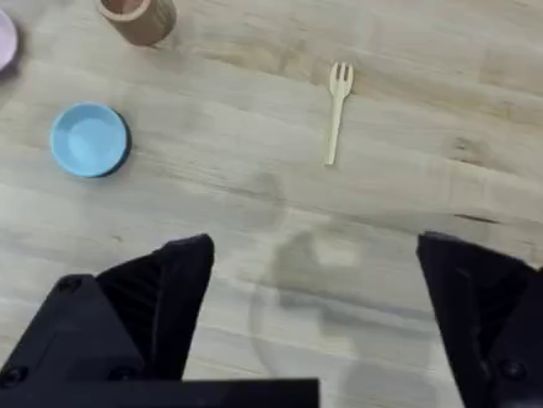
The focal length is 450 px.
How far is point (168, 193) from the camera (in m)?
0.484
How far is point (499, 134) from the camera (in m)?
0.498
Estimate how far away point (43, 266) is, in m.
0.478
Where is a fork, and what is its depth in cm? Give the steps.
Location: (338, 108)
Edge pixels: (332, 165), (343, 61)
Size in pixels = sqrt((343 - 332)^2 + (165 - 61)^2) = 105 px
Real size ≈ 11.5 cm
Depth = focal length * real size / size in pixels = 450 * 11.5 / 105 = 49.3 cm
